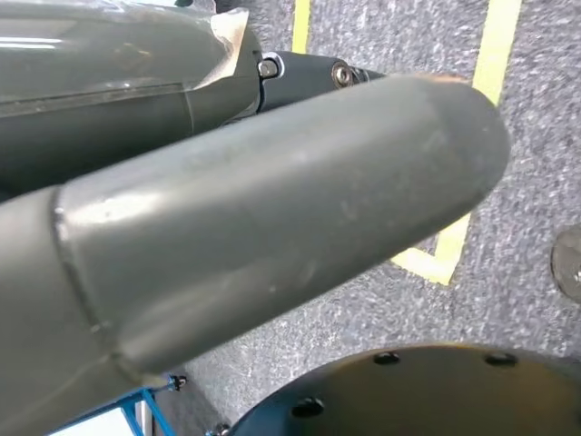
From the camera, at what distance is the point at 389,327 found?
2.049ft

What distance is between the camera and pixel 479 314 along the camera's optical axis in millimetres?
507

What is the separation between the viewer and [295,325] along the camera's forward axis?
2.654 ft

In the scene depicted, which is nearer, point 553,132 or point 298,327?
point 553,132

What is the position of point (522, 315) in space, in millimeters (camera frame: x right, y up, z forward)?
(288, -121, 465)

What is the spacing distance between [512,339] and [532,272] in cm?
9.3

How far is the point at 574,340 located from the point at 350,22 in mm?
529

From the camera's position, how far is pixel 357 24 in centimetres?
59.2

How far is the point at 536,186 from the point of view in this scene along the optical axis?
0.435 meters

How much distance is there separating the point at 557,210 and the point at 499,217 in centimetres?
6.5

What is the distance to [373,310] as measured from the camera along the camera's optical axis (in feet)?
2.120

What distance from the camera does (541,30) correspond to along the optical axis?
410 millimetres

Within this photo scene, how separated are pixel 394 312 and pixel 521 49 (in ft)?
1.320

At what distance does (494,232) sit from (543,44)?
0.220 metres

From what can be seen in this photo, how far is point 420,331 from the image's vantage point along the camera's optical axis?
0.581 m

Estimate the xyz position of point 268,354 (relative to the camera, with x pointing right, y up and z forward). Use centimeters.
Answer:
(-4.9, -31.2, 89.9)

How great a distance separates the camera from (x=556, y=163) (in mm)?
416

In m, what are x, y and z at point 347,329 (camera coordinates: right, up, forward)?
(0.102, -0.200, 0.698)

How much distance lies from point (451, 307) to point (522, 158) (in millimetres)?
222
